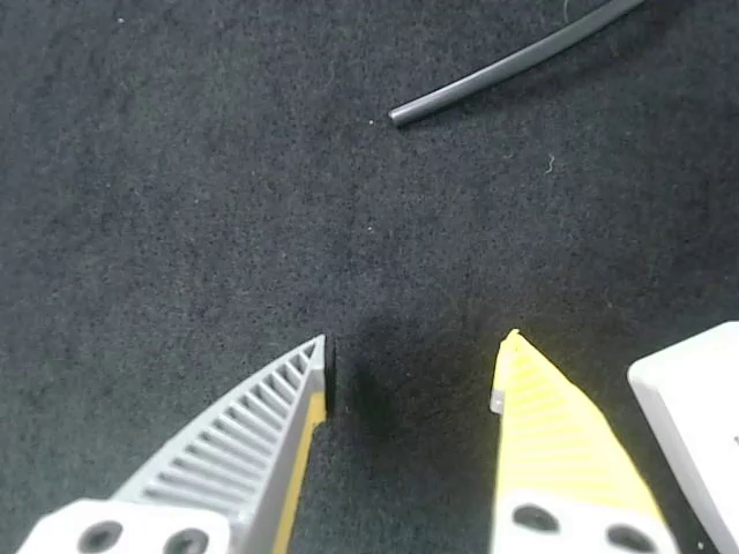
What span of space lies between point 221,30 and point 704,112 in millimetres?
123

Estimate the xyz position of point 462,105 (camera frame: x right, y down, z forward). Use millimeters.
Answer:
(26, -42, 133)

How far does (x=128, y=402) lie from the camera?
0.454 ft

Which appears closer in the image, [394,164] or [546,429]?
[546,429]

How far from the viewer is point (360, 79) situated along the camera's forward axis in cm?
13.6

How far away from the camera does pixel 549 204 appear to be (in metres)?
0.129

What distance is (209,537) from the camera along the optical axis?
69mm

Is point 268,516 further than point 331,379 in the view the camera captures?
No

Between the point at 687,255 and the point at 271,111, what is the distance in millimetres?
108

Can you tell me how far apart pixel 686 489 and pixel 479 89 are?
0.102 metres

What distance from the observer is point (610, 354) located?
125 mm

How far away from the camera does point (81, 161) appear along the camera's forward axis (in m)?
0.144

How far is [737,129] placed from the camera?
0.409 ft

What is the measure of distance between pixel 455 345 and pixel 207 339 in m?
0.064

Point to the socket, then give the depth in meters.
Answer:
(693, 388), 0.106 meters

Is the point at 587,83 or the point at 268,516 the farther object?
the point at 587,83

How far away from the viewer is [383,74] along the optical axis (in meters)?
0.135

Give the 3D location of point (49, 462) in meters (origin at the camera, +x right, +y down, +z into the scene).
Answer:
(-0.082, 0.051, 0.140)
